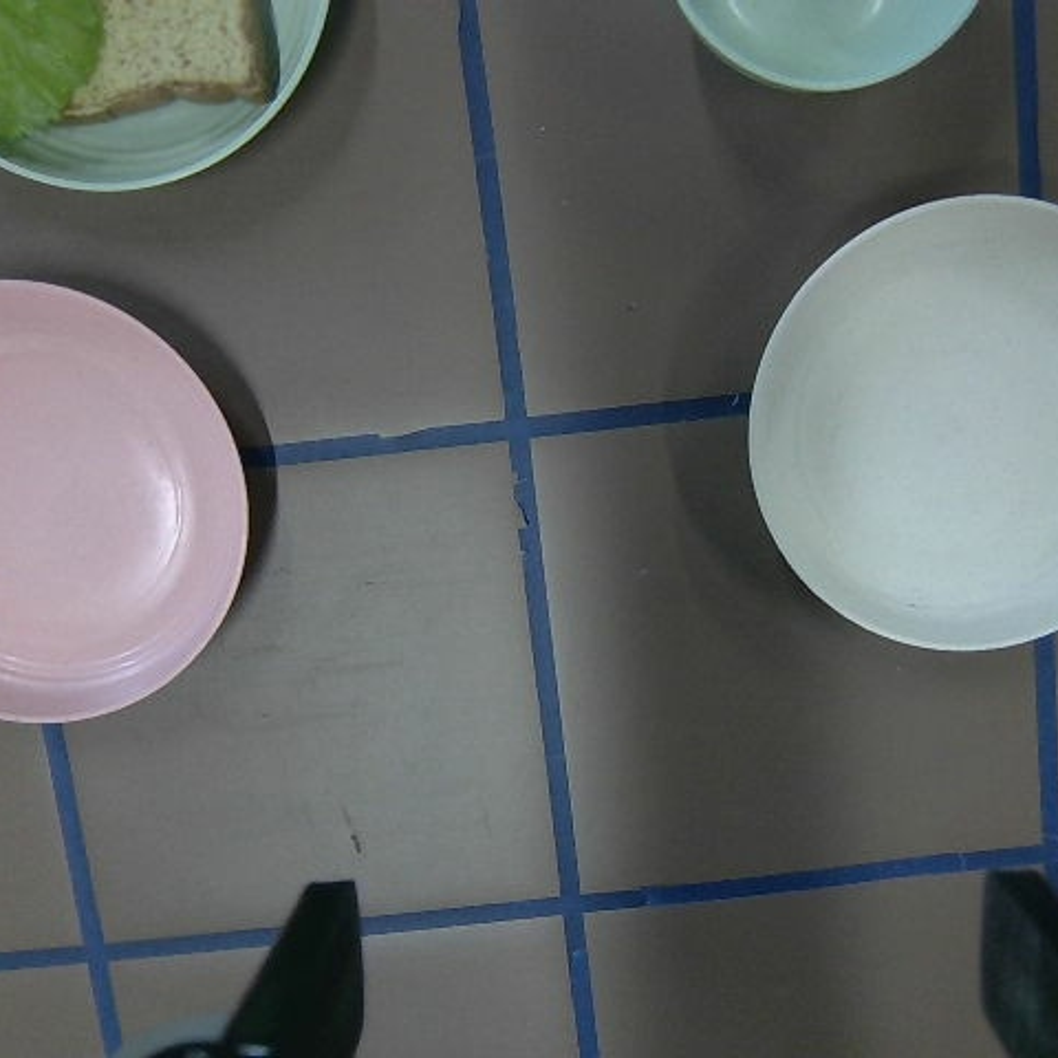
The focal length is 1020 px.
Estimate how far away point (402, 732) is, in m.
0.499
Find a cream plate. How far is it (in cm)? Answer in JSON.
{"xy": [977, 422], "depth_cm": 47.3}
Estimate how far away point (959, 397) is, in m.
0.471
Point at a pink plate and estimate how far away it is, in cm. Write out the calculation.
Location: (54, 497)
Opposite edges: (61, 287), (61, 721)
Apparent size = 721 - 287 = 434 px
Real size ~ 19.8 cm
Depth = focal length * real size / apparent size = 1020 * 19.8 / 434 = 46.5 cm
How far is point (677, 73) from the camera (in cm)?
45.4
